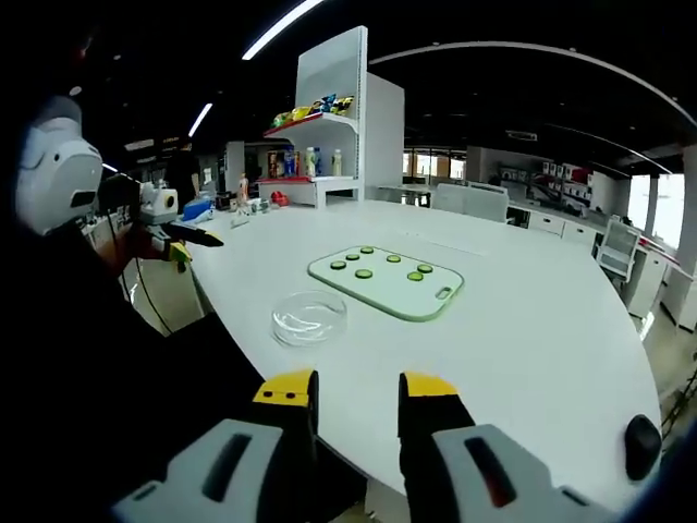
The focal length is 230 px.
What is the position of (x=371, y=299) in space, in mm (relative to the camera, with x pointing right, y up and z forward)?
(17, -58, 367)

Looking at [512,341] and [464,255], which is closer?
[512,341]

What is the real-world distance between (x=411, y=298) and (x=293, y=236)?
18.57 inches

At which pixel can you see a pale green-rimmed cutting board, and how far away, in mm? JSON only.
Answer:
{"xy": [433, 301], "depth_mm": 359}

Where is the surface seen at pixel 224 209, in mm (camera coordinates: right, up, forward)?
(-909, 354, 1315)

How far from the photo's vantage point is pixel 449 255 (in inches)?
22.23

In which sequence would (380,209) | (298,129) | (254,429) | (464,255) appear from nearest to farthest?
(254,429) < (464,255) < (380,209) < (298,129)

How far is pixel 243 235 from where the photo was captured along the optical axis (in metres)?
0.735

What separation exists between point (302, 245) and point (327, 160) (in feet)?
3.464

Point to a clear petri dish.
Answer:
[309, 316]

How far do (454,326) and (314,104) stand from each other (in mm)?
1375

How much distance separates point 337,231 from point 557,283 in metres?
0.680

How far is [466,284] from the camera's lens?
0.418 m

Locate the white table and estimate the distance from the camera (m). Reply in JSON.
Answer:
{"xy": [523, 338], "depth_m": 0.264}

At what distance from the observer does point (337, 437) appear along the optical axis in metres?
0.160

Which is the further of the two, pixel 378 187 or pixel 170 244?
pixel 378 187

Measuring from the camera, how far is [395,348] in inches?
10.67

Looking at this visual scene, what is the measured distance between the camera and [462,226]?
0.894 m

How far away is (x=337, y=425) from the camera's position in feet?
0.563

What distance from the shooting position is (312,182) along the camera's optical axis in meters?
1.183
